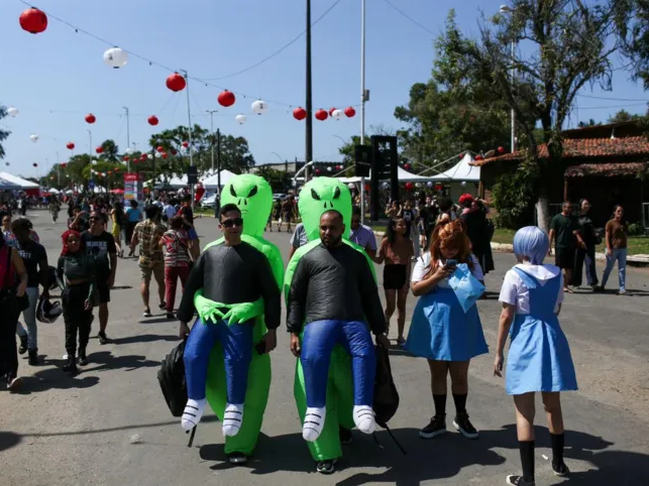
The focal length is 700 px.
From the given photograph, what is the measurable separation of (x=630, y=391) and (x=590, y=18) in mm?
20121

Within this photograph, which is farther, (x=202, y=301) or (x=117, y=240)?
(x=117, y=240)

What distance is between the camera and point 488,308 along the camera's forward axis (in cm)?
1106

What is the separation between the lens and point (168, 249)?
32.6ft

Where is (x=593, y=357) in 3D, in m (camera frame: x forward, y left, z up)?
(7.86, -3.02, -1.29)

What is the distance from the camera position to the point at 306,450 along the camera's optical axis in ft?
16.5

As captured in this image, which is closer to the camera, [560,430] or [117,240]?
[560,430]

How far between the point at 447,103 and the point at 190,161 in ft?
137

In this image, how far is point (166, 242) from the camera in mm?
9985

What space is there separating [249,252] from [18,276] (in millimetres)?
3195

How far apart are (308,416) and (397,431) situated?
117cm

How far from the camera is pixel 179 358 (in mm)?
4954

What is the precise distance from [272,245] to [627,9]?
21809 millimetres

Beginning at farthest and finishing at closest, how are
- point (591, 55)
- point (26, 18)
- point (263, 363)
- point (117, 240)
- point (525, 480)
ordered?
1. point (591, 55)
2. point (117, 240)
3. point (26, 18)
4. point (263, 363)
5. point (525, 480)

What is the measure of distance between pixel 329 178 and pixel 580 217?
8864mm

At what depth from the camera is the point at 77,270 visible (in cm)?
757

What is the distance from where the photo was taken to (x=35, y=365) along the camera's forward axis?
776 cm

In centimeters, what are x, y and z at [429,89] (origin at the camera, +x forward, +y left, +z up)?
(5990, -899, 1318)

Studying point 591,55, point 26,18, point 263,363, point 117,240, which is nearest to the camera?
point 263,363

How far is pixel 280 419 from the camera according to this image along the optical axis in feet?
18.8

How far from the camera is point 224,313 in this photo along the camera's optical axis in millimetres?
4808

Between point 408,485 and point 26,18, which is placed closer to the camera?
point 408,485

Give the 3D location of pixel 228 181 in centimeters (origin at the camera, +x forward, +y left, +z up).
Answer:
(570, 78, 50)
